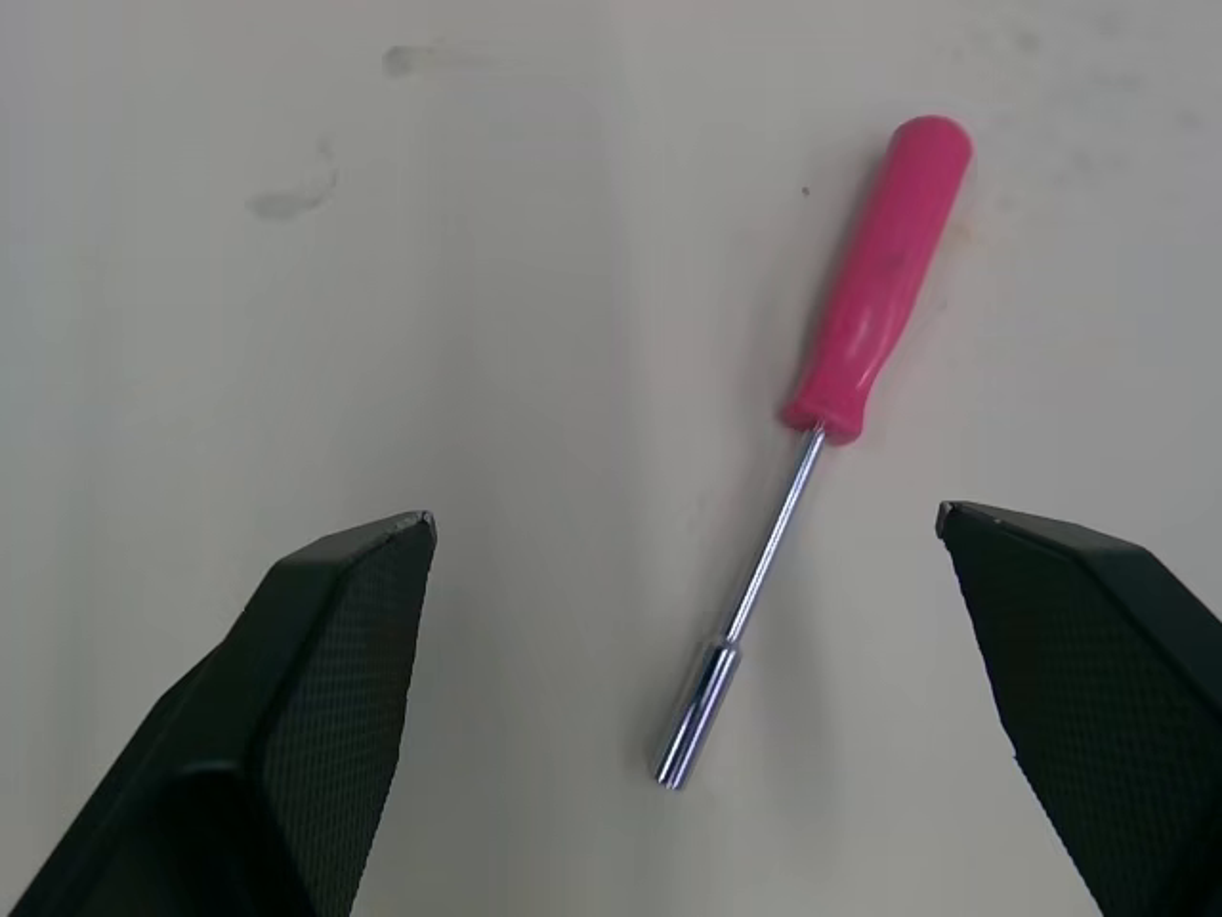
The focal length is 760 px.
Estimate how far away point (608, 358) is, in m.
0.18
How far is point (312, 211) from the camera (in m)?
0.19
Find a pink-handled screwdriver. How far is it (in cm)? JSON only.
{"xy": [902, 224], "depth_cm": 17.3}
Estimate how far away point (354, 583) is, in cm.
7.3
